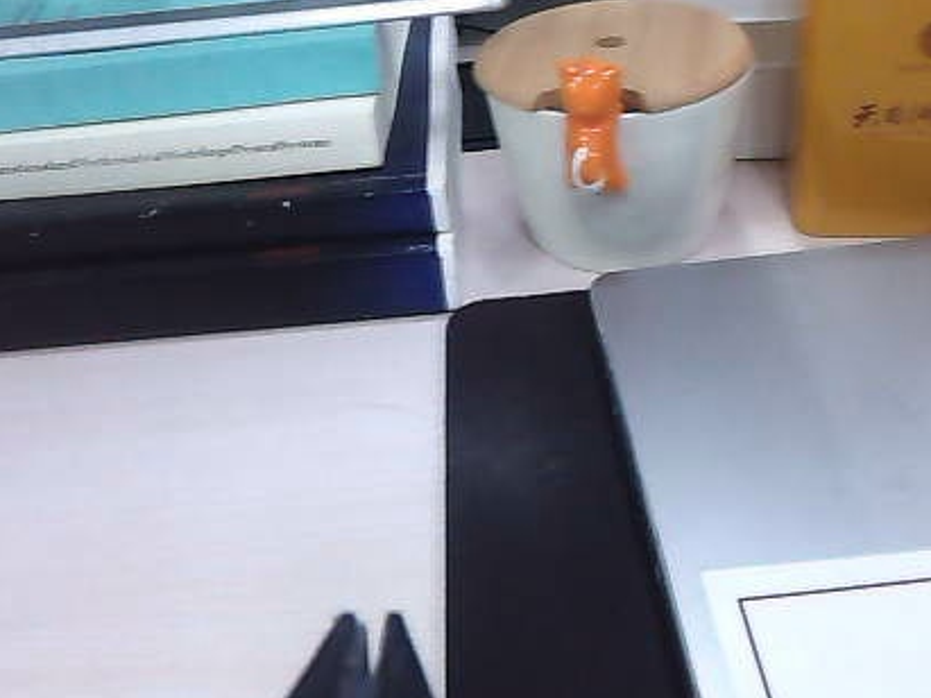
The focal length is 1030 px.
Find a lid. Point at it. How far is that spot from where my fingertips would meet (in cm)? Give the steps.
Where the fingertips would meet: pixel (381, 631), depth ~ 9.6 cm
Lid: pixel (678, 53), depth ~ 38.0 cm
Forward = object depth - fingertip depth = 38.0 - 9.6 = 28.4 cm
Right of the fingertips ~ 8.3 cm
Down from the fingertips ~ -10.2 cm
Total distance = sqrt(forward**2 + right**2 + down**2) = sqrt(28.4**2 + 8.3**2 + (-10.2)**2) = 31.3 cm
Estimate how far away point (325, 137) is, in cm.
39.0
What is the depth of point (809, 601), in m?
0.241
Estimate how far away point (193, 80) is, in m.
0.389
